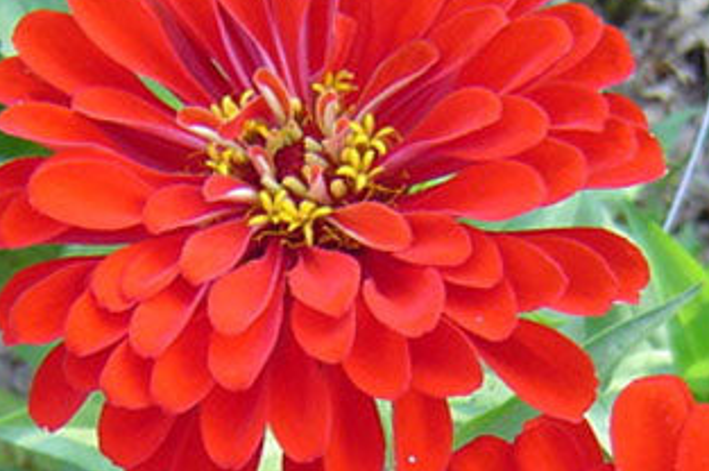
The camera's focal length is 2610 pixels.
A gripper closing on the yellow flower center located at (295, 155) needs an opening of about 0.027m.
